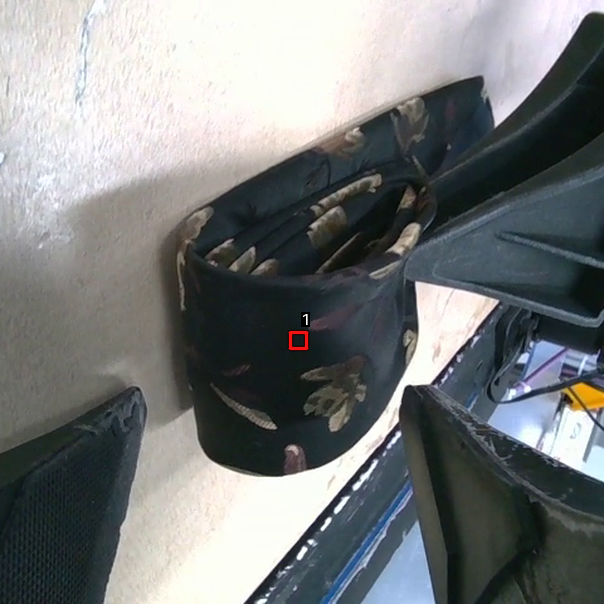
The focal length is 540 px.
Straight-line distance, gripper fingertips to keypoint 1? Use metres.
0.02m
